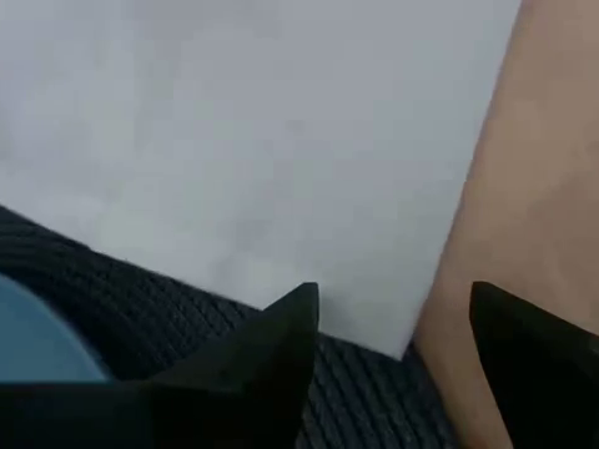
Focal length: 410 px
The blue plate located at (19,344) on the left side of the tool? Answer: yes
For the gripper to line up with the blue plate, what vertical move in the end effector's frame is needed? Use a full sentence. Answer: In the gripper frame, the vertical correction needed to align with the blue plate is 2.8 cm down.
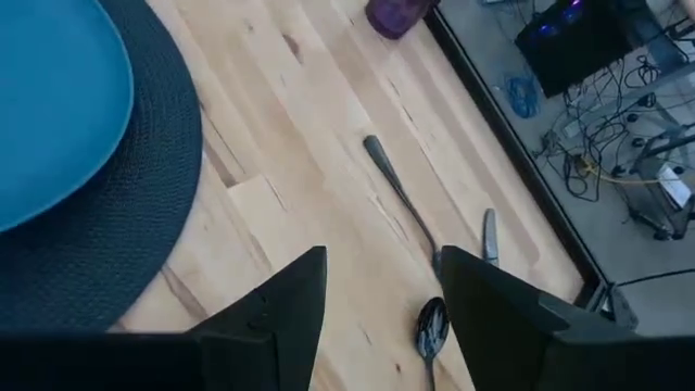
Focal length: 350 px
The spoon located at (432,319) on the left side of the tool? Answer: no
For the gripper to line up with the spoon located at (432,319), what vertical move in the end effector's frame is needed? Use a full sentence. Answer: In the gripper frame, the vertical correction needed to align with the spoon located at (432,319) is 16.1 cm down.
